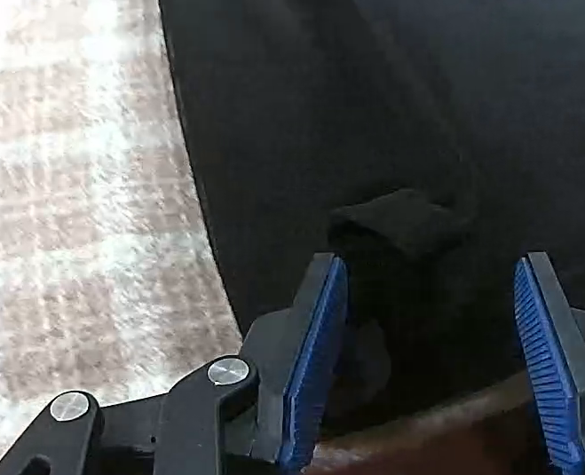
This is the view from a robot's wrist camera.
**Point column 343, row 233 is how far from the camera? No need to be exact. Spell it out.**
Sixteen centimetres.

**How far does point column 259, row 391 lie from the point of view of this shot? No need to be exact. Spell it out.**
Eight centimetres.

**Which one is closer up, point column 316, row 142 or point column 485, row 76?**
Point column 316, row 142.

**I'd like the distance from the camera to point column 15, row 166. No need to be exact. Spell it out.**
Sixteen centimetres.

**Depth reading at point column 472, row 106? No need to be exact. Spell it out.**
Nineteen centimetres.

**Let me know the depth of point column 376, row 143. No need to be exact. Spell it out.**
Eighteen centimetres.

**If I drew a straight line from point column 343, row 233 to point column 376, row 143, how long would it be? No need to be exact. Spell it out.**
Four centimetres.

